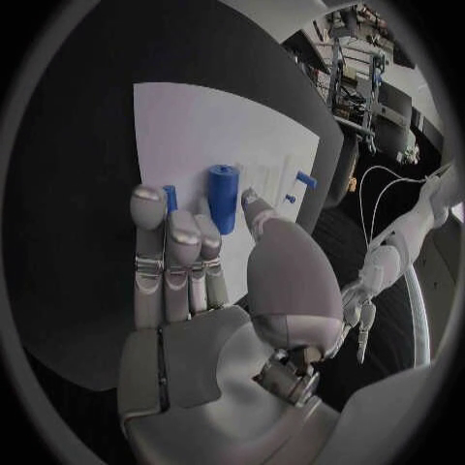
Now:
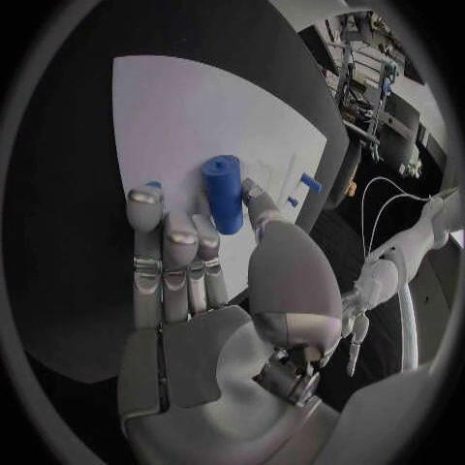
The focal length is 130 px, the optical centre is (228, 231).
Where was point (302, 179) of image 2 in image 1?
[298, 177]
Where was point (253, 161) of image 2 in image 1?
[250, 164]
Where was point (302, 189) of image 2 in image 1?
[300, 187]
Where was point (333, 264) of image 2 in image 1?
[339, 262]
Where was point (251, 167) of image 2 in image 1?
[248, 169]
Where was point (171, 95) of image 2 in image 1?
[179, 114]
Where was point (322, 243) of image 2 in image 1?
[326, 242]
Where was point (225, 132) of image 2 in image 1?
[224, 141]
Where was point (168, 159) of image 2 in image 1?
[177, 166]
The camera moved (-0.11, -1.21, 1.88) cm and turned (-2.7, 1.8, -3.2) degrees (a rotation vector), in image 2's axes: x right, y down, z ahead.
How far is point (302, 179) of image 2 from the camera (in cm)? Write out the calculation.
Same point in image 1: (298, 177)
Lens distortion: too large to triangulate
Depth by eye ~ 22.1 cm
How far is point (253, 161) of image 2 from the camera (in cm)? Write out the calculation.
Same point in image 1: (250, 164)
Lens distortion: too large to triangulate
Depth by eye ~ 14.3 cm
